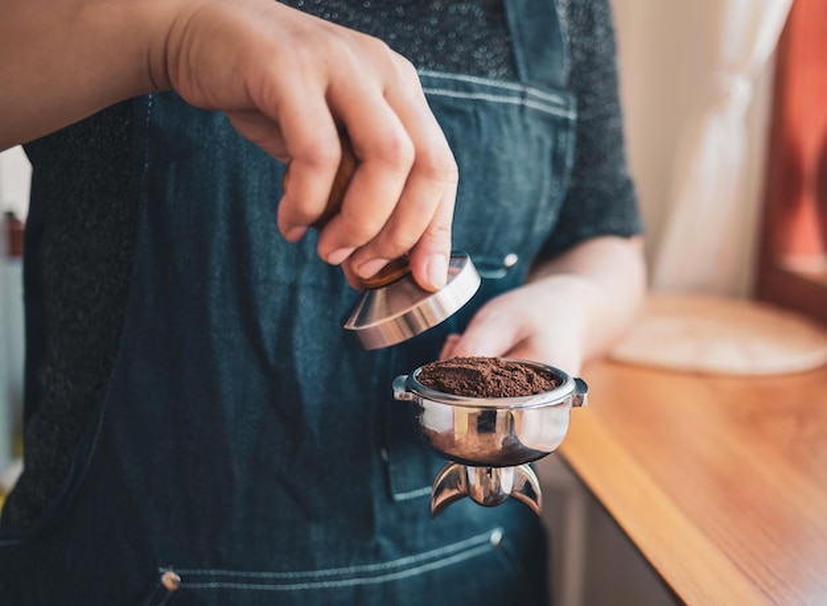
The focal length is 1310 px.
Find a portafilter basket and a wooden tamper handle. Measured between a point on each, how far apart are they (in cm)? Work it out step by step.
Portafilter basket: pixel (492, 437), depth ≈ 52.0 cm
Wooden tamper handle: pixel (337, 203), depth ≈ 49.7 cm
Gap in the image plane ≈ 10.9 cm
Depth gap = 52.0 - 49.7 = 2.3 cm
Straight-line distance = √(gap in the image plane² + depth gap²) = √(10.9² + 2.3²) = 11.1 cm
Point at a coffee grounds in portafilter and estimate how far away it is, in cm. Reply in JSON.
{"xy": [486, 378], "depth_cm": 53.4}
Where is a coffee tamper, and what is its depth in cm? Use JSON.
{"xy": [396, 284], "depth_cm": 53.7}
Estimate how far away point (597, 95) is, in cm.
76.1
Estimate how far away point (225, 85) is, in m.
0.487
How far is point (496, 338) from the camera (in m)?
0.630
